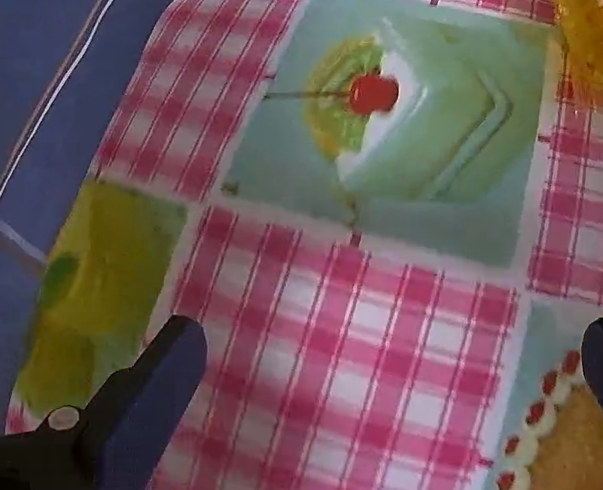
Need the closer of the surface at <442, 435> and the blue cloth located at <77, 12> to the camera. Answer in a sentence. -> Of the surface at <442, 435> and the blue cloth located at <77, 12>, the shallower in depth is the surface at <442, 435>.
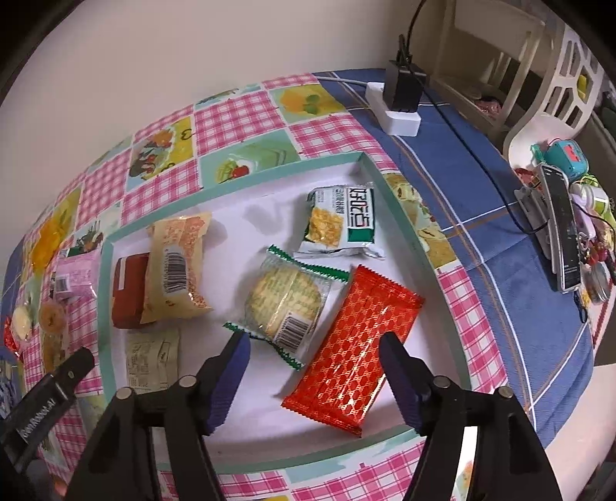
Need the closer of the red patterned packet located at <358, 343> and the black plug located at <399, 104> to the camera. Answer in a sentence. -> Of the red patterned packet located at <358, 343> and the black plug located at <399, 104>, the shallower in depth is the red patterned packet.
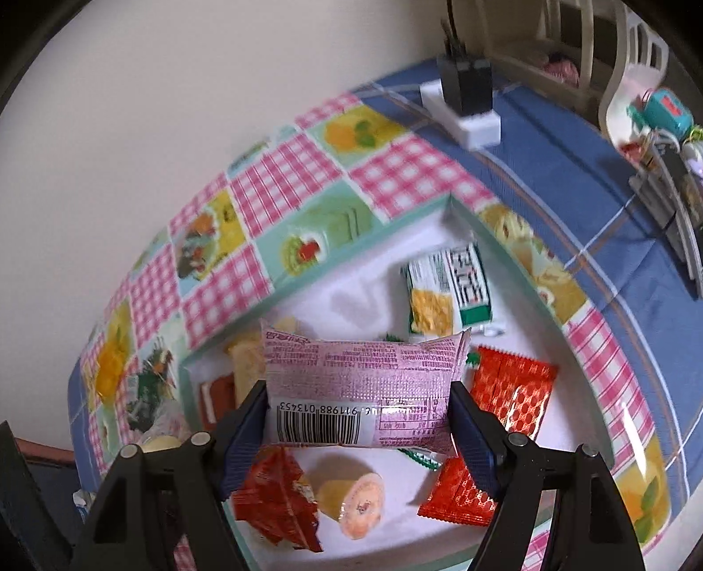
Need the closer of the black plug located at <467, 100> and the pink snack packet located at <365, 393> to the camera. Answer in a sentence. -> Of the black plug located at <467, 100> and the pink snack packet located at <365, 393>, the shallower in depth is the pink snack packet.
